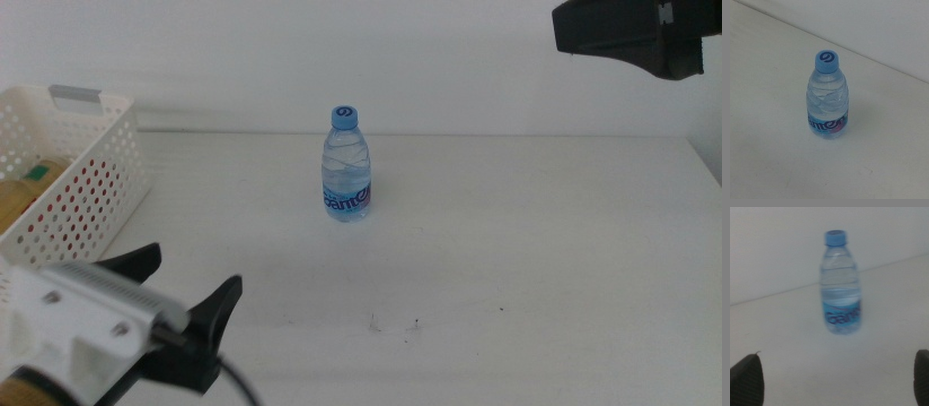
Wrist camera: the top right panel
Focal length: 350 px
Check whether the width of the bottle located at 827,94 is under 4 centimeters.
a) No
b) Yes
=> a
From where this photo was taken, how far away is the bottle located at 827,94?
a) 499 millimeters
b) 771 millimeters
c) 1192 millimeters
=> a
